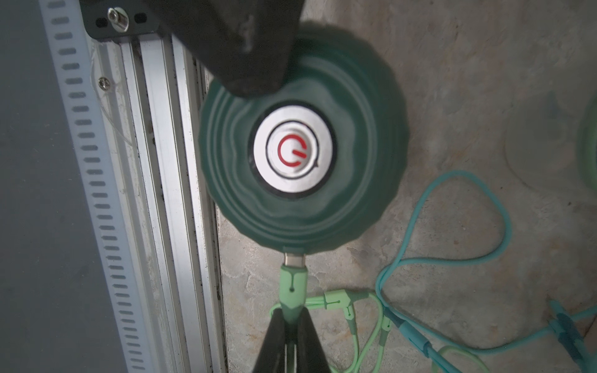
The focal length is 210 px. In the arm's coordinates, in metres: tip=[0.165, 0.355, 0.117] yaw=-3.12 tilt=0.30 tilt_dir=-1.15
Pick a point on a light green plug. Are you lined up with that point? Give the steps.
Light green plug: pixel (292, 284)
Going straight down, the gripper lands at: (303, 234)
Gap right in the image ≈ 0.001 m
Gap up in the image ≈ 0.022 m, ignoring height (the point only appears below the landing spot because of the viewpoint)
Image right, in the arm's axes = (cos(yaw), sin(yaw)) = (cos(-3.12), sin(-3.12)) = (-1.000, -0.022)
Image up, in the arm's axes = (-sin(yaw), cos(yaw)) = (0.022, -1.000)
Move = gap right × image right + gap up × image up = 0.001 × (-1.000, -0.022) + 0.022 × (0.022, -1.000) = (-0.001, -0.022) m
Goal = tip + move = (0.165, 0.355) + (-0.001, -0.022) = (0.164, 0.333) m
Length of the move = √((-0.001)² + (-0.022)²) = 0.022 m
Lined up (within 0.02 m)? 0.022 ≥ 0.02, so no
